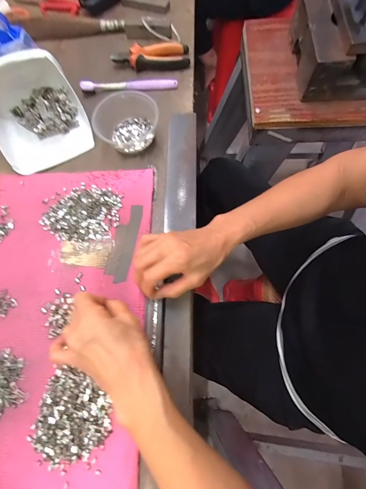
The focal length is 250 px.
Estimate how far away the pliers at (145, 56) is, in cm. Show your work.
Opposite edges: (110, 59), (188, 55)
Physical span across the line of sight ≈ 15.5 cm
Apparent span = √((188 − 110)² + (59 − 55)²) = 78 px
Distance from the camera = focal length × physical span / apparent span = 250 × 15.5 / 78 = 49.7 cm
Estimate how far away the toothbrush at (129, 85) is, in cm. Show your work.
Opposite edges: (80, 87), (177, 83)
Physical span across the line of sight ≈ 18.9 cm
Apparent span = √((177 − 80)² + (87 − 83)²) = 97 px
Distance from the camera = focal length × physical span / apparent span = 250 × 18.9 / 97 = 48.7 cm
